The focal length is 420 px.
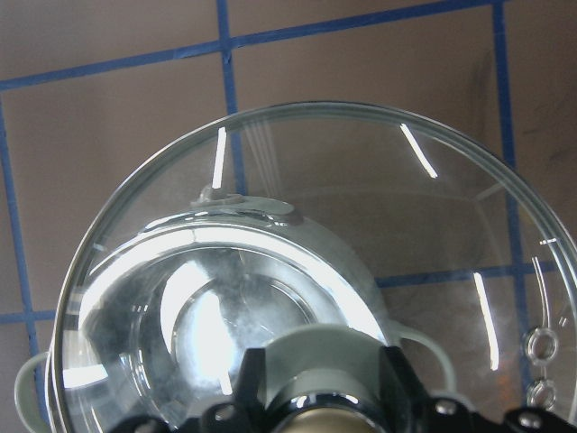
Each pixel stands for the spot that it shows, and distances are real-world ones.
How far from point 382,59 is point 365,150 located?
0.08 meters

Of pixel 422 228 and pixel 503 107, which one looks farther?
pixel 422 228

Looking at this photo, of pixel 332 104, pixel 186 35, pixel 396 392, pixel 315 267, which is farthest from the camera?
pixel 186 35

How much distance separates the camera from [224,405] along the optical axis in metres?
0.11

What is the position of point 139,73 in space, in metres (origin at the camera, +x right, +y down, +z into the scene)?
(-0.146, -0.132, 0.391)

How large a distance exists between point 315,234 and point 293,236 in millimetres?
22

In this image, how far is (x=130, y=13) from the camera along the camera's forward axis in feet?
1.27

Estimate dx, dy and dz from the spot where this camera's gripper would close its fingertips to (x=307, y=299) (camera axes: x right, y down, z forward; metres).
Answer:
(-0.003, -0.010, 0.083)

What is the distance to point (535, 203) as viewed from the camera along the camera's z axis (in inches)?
8.07

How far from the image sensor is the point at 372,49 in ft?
1.20

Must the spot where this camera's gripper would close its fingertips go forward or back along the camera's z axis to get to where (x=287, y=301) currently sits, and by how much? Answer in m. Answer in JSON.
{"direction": "forward", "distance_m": 0.089}

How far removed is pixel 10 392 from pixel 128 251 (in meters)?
0.34

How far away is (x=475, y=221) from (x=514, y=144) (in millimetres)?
74

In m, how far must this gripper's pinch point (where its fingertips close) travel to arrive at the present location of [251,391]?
0.04

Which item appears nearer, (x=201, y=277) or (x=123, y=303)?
(x=123, y=303)

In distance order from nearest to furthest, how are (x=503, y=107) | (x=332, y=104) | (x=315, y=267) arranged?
(x=332, y=104), (x=315, y=267), (x=503, y=107)

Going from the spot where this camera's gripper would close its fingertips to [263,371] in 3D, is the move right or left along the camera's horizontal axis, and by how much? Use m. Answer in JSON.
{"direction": "left", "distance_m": 0.021}

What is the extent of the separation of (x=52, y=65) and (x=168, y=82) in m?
0.12

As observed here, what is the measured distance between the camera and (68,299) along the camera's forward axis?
0.680 feet

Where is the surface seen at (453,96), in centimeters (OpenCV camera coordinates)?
(13.8, -10.2, 36.1)

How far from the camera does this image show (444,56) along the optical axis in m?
0.36

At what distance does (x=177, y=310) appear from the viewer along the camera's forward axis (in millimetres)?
253

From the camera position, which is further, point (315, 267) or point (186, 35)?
point (186, 35)

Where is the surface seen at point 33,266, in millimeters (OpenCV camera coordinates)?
(-262, 53, 417)

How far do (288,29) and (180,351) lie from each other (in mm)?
283

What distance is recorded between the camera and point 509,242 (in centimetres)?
37.6

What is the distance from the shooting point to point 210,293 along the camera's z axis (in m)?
0.26
